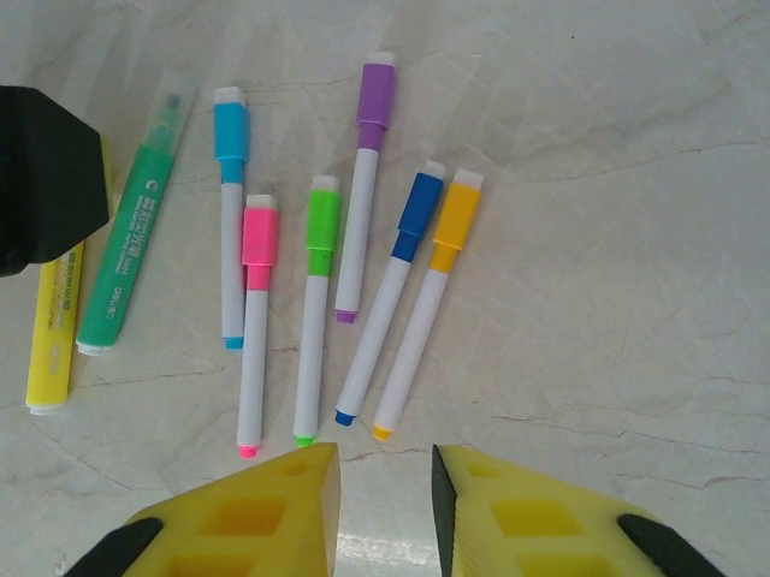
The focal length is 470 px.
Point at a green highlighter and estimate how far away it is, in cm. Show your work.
Position in the image: (135, 241)
Endpoints: (91, 355), (181, 77)
Apparent size = √((181 - 91)² + (355 - 77)²) = 292 px
Physical size ≈ 13.5 cm
Depth = focal length × physical size / apparent size = 470 × 13.5 / 292 = 21.7 cm
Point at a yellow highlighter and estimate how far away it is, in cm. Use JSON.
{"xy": [53, 337], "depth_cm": 21.5}
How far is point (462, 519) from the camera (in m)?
0.063
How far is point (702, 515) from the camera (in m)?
0.179
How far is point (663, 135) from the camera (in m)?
0.183
